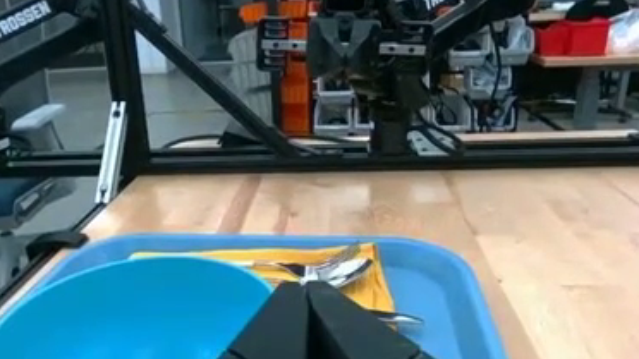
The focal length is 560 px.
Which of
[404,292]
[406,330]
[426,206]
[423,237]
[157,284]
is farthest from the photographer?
[426,206]

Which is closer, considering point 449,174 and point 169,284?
point 169,284

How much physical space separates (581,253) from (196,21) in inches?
186.86

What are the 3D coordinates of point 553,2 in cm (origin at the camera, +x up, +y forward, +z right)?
(136.6, 462.7, 179.3)

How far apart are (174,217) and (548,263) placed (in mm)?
385

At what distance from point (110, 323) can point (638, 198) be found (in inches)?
22.41

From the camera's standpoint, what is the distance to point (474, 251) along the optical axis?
20.72 inches

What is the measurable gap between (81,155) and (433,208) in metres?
0.530

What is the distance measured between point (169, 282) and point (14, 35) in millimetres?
584

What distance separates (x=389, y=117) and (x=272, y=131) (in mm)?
155

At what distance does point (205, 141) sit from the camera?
89.4cm

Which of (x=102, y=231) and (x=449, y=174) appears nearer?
(x=102, y=231)

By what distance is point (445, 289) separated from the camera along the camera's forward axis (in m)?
0.453

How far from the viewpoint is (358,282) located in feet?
1.427

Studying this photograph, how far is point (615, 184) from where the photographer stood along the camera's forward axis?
0.683 m

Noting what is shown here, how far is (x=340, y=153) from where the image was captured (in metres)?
0.759

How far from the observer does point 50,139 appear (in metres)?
1.893

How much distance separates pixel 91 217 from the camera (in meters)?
0.631

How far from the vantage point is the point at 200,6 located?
4.805 m

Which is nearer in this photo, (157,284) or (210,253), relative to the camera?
(157,284)

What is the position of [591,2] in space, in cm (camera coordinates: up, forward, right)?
(116.5, 397.7, 177.9)

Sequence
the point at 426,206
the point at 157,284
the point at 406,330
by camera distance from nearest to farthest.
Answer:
the point at 157,284
the point at 406,330
the point at 426,206

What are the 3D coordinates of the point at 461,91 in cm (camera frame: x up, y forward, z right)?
(34.0, 228.4, 54.4)
